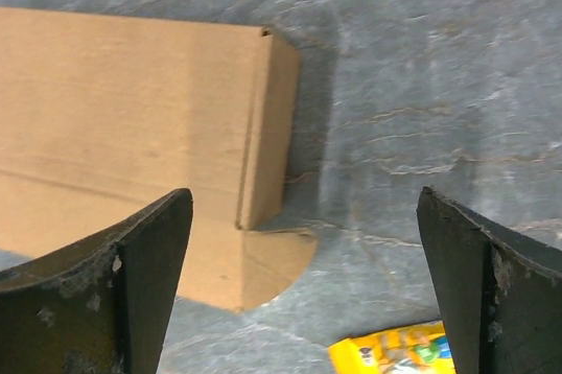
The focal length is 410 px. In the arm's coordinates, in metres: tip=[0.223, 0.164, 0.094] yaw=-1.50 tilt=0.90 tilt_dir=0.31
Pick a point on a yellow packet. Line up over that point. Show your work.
Yellow packet: at (405, 363)
Spot straight below the gripper: (346, 180)
Gap right in the picture ≈ 0.034 m
Gap up in the picture ≈ -0.093 m
Picture right, in the arm's axes = (cos(yaw), sin(yaw)) = (cos(-1.50), sin(-1.50)) = (0.071, -0.997)
Picture up, in the arm's axes = (-sin(yaw), cos(yaw)) = (0.997, 0.071)
Move = gap right × picture right + gap up × picture up = 0.034 × (0.071, -0.997) + (-0.093) × (0.997, 0.071) = (-0.090, -0.041) m
Target = tip + move = (0.223, 0.164) + (-0.090, -0.041) = (0.133, 0.123) m
Distance to move = √((-0.090)² + (-0.041)²) = 0.099 m
Lined up before the move (within 0.02 m)? 0.099 ≥ 0.02, so no
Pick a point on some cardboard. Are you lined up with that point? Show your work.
Cardboard: at (106, 113)
Spot straight below the gripper: (346, 180)
Gap right in the picture ≈ -0.111 m
Gap up in the picture ≈ 0.036 m
Picture right, in the arm's axes = (cos(yaw), sin(yaw)) = (cos(-1.50), sin(-1.50)) = (0.071, -0.997)
Picture up, in the arm's axes = (-sin(yaw), cos(yaw)) = (0.997, 0.071)
Move = gap right × picture right + gap up × picture up = -0.111 × (0.071, -0.997) + 0.036 × (0.997, 0.071) = (0.028, 0.113) m
Target = tip + move = (0.223, 0.164) + (0.028, 0.113) = (0.251, 0.277) m
Distance to move = √(0.028² + 0.113²) = 0.116 m
Lined up (within 0.02 m)? 0.116 ≥ 0.02, so no
